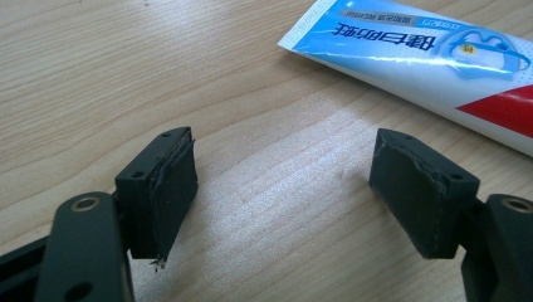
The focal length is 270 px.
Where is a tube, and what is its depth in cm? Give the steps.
Location: (428, 53)
Edge pixels: (405, 99), (441, 17)
Size in the image = √((441 - 405)² + (99 - 17)²) = 90 px
Real size ≈ 3.9 cm
Distance from the camera = focal length · real size / size in the image = 270 · 3.9 / 90 = 11.7 cm
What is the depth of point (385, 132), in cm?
9.1
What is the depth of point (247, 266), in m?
0.094
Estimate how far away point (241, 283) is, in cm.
9.2
